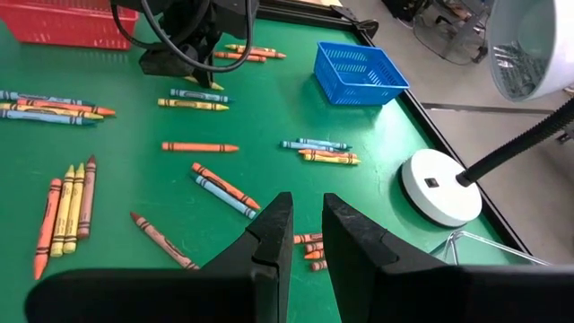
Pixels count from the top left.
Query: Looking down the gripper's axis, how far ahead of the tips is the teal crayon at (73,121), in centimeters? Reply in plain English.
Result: The teal crayon at (73,121) lies ahead of the gripper tips, along the gripper axis, by 22.0 centimeters.
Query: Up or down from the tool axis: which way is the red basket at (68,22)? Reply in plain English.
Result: In the gripper's frame, the vertical direction toward the red basket at (68,22) is up.
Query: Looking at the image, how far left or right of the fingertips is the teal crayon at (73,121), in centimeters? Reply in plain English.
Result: Relative to the jaws, the side-to-side position of the teal crayon at (73,121) is 24.6 centimeters to the left.
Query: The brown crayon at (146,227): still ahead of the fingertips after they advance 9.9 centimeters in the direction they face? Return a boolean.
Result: True
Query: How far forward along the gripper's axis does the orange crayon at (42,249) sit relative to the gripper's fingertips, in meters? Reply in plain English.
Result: Along the tool axis, the orange crayon at (42,249) sits beyond the tool tip by 0.104 meters.
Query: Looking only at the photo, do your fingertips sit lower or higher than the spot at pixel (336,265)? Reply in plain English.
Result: In the photo, the fingertips appear higher than the spot at pixel (336,265).
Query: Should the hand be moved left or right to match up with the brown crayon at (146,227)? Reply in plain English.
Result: The lateral correction needed for the brown crayon at (146,227) is to the left.
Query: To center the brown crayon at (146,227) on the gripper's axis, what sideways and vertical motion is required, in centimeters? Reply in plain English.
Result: To line the gripper up with the brown crayon at (146,227) in its own frame, it should move 14.4 centimeters to the left and 10.5 centimeters down.
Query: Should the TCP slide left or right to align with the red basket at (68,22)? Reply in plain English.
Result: To reach the red basket at (68,22), the hand has to go left.
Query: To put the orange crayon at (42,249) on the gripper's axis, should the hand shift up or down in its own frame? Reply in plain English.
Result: In the gripper frame, the vertical direction toward the orange crayon at (42,249) is down.
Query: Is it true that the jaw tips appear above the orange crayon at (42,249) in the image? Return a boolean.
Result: True.
